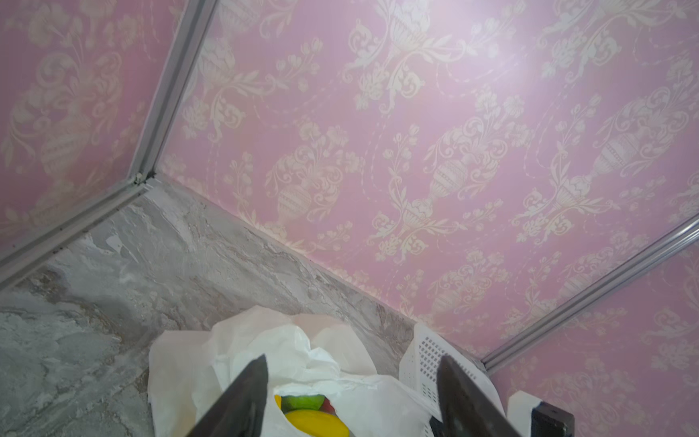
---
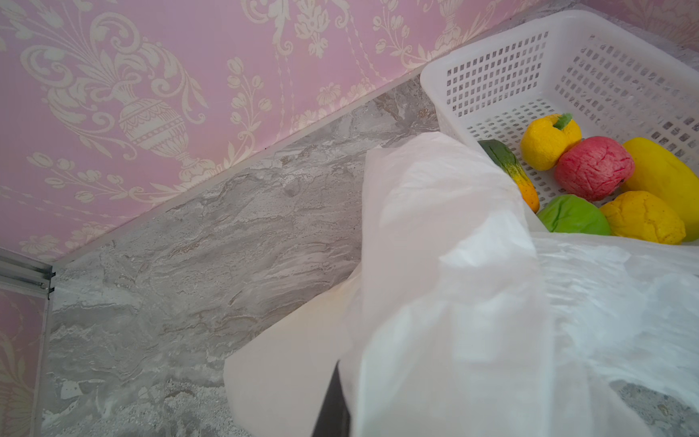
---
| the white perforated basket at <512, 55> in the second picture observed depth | 39 cm. |
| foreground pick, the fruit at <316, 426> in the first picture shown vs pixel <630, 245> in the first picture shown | The fruit at <316, 426> in the first picture shown. |
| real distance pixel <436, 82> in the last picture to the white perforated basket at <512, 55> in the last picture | 12 cm. |
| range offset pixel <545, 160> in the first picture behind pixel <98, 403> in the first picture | 33 cm. |
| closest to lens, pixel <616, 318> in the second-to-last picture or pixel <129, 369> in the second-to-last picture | Pixel <129, 369> in the second-to-last picture. |
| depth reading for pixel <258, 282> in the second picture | 39 cm. |
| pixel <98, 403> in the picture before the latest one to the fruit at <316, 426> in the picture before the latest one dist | 26 cm. |
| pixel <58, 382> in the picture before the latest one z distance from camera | 31 cm. |
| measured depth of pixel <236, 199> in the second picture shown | 47 cm. |
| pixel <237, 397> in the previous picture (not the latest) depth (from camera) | 7 cm. |
